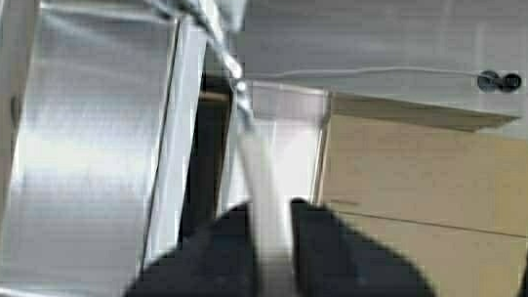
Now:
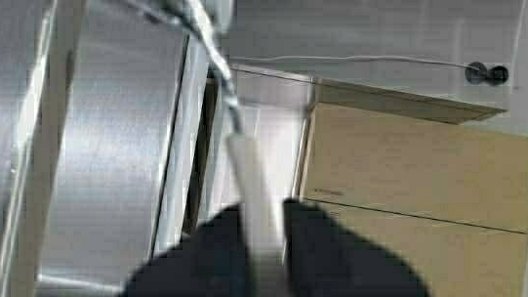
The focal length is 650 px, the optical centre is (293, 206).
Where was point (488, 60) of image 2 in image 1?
[503, 67]
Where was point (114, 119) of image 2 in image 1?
[105, 140]
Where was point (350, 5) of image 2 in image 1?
[362, 16]
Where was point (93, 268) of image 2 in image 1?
[86, 284]
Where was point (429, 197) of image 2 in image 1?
[447, 206]
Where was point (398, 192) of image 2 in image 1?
[415, 201]
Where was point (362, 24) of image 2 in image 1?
[374, 35]
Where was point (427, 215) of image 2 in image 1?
[445, 224]
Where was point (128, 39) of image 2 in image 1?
[118, 63]
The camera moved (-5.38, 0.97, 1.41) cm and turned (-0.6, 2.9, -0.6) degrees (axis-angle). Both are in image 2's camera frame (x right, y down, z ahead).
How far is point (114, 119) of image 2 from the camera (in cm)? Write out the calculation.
Same point in image 1: (105, 140)
Lens distortion: small
Without the rotation = (105, 140) rotated by (0.6, -2.9, 0.6) degrees = (69, 130)
Disparity in x = 69 - 114 = -45 px
Pixels from centre = 69 - 293 = -224 px
Depth = (focal length * move right - pixels from centre * move ahead) / disparity = (650 * (-5.38) - (-224) * 1.41) / (-45) = (-3497 - (-315.84)) / (-45) = -3181.16 / (-45) = 70.7 cm
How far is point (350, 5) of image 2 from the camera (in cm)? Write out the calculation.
Same point in image 1: (362, 16)
Lens distortion: small
Without the rotation = (362, 16) rotated by (0.6, -2.9, 0.6) degrees = (331, 10)
Disparity in x = 331 - 350 = -19 px
Pixels from centre = 331 - 293 = 38 px
Depth = (focal length * move right - pixels from centre * move ahead) / disparity = (650 * (-5.38) - 38 * 1.41) / (-19) = (-3497 - 53.58) / (-19) = -3550.58 / (-19) = 186.9 cm
